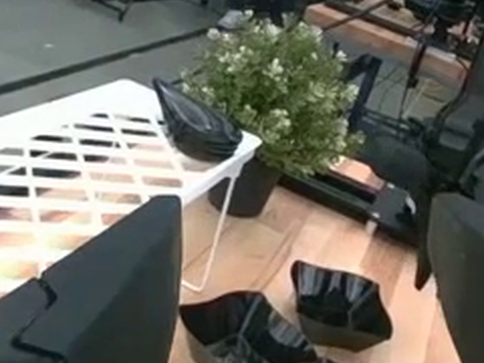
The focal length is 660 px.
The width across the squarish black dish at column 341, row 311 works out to 8cm.
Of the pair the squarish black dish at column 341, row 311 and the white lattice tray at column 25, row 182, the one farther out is the squarish black dish.
